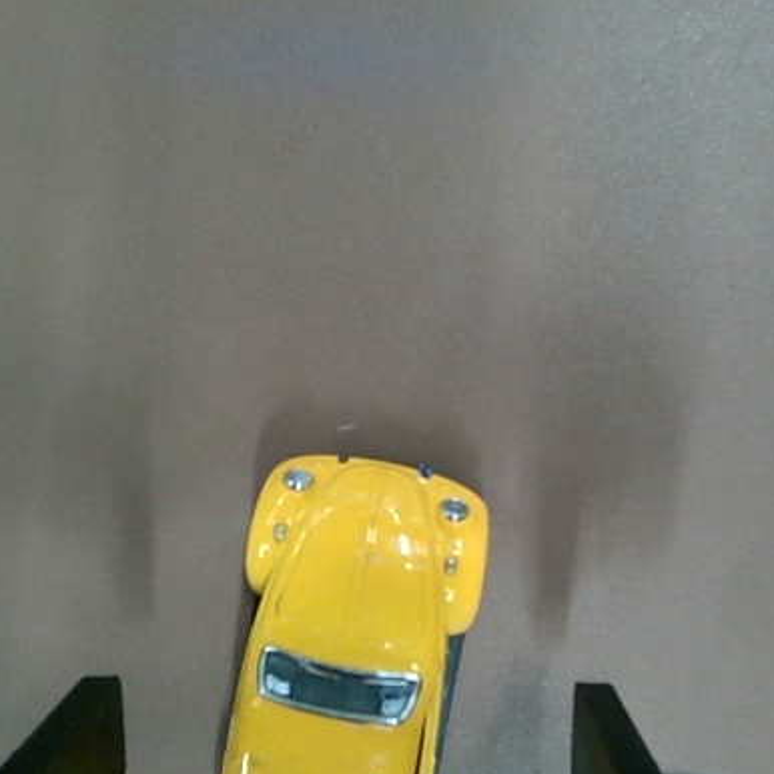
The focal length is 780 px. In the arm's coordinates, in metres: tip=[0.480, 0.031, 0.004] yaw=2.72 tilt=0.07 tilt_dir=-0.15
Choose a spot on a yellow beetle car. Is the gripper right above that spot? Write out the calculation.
Yellow beetle car: pixel (347, 692)
Where the gripper would land: (354, 698)
Error right in the image ≈ 0.001 m
Error up in the image ≈ 0.012 m
Image right, in the arm's axes = (cos(yaw), sin(yaw)) = (cos(2.72), sin(2.72)) = (-0.912, 0.409)
Image up, in the arm's axes = (-sin(yaw), cos(yaw)) = (-0.409, -0.912)
Move = error right × image right + error up × image up = 0.001 × (-0.912, 0.409) + 0.012 × (-0.409, -0.912) = (-0.006, -0.011) m
Target = tip + move = (0.480, 0.031) + (-0.006, -0.011) = (0.474, 0.020) m
Distance to move = √((-0.006)² + (-0.011)²) = 0.013 m
Lined up (within 0.02 m)? 0.013 < 0.02, so yes
